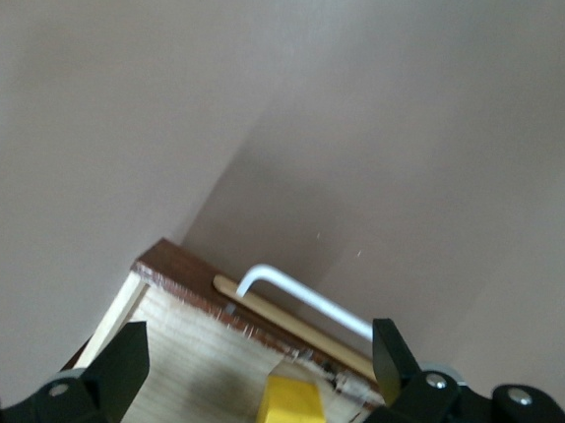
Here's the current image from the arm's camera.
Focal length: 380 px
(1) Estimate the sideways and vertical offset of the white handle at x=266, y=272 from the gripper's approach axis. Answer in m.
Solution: The sideways and vertical offset from the gripper's axis to the white handle at x=266, y=272 is 0.005 m to the left and 0.028 m down.
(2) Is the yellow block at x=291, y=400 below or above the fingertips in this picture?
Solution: The yellow block at x=291, y=400 appears below the fingertips in the picture.
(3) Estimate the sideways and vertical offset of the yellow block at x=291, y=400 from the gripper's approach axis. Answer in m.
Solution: Shift 0.017 m to the right and 0.143 m down.
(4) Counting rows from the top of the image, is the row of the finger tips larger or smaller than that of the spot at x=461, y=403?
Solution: The row number is smaller for the finger tips.
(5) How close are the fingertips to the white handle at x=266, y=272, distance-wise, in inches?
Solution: My estimate: 6.0 in.
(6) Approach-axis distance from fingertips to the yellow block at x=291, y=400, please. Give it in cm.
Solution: 14.9 cm or so.
